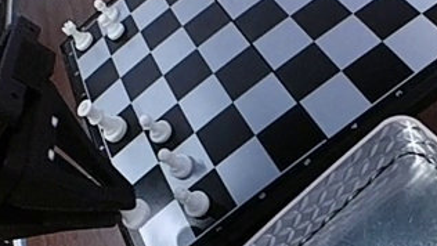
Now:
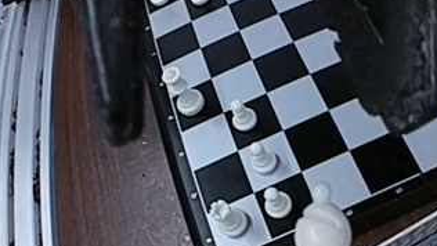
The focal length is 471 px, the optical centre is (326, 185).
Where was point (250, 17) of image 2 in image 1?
[159, 36]
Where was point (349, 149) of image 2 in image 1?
[255, 134]
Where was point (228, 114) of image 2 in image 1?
[147, 130]
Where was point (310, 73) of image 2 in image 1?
[213, 73]
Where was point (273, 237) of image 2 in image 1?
[197, 235]
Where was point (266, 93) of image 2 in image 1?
[177, 102]
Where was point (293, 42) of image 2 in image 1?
[197, 48]
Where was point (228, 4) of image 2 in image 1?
[140, 31]
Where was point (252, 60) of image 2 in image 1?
[163, 75]
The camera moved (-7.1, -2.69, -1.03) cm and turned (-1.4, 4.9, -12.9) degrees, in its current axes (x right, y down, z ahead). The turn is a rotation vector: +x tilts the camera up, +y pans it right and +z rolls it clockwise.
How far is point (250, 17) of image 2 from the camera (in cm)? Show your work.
In image 1: (159, 36)
Lens distortion: too large to triangulate
Estimated depth ≈ 33.2 cm
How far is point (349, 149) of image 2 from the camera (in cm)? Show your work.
In image 1: (255, 134)
Lens distortion: small
Without the rotation = (255, 134) rotated by (1.4, -4.9, 12.9) degrees = (228, 102)
Parallax in x = 228 - 349 = -121 px
Pixels from centre = 228 - 326 = -98 px
Depth = (focal length · move right - pixels from centre · move ahead) / parallax = (471 · (-7.1) - (-98) · (-1.03)) / (-121) = (-3344.1 - 100.94) / (-121) = -3445.04 / (-121) = 28.5 cm
